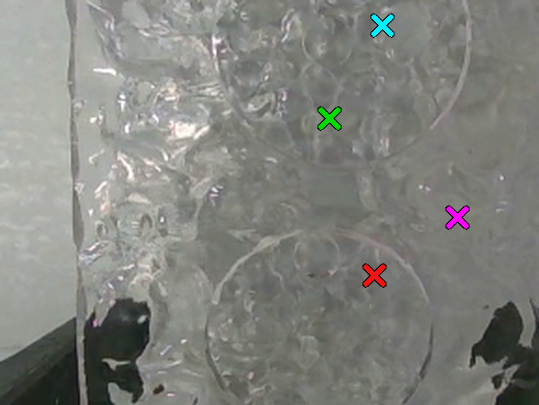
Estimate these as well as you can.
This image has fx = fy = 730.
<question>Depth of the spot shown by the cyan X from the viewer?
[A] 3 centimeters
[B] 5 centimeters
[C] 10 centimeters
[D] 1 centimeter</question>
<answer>C</answer>
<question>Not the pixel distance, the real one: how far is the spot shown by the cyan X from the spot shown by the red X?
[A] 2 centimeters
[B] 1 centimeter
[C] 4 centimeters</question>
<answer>C</answer>
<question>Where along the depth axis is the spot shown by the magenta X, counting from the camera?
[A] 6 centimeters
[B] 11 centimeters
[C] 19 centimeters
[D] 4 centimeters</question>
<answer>B</answer>
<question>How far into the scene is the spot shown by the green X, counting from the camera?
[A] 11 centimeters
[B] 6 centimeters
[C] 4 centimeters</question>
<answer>A</answer>
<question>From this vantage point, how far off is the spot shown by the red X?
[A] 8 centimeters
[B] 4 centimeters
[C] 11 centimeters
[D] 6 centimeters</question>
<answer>C</answer>
